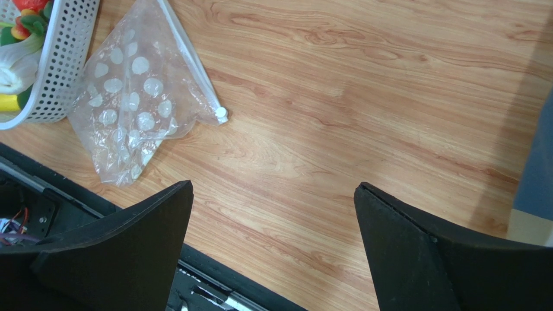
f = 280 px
Prompt: What's the distance from my viewpoint to pixel (368, 166)? In centimeters, please.
Response: ~36.8cm.

Prompt: Distance of pixel (116, 108) from the lens? In centimeters, please.
Response: ~49.1cm.

Prompt: Compute the depth of pixel (537, 204) in camera coordinates. In centimeters, please.
Response: ~29.1cm.

Prompt: What is the Euclidean distance between pixel (154, 70) and pixel (116, 108)? In centimeters, please.
Response: ~10.0cm.

Prompt: depth check: pixel (497, 74) beyond pixel (76, 114)?
Response: No.

Prompt: From pixel (368, 166), how far is pixel (537, 204)? In centimeters, please.
Response: ~17.4cm.

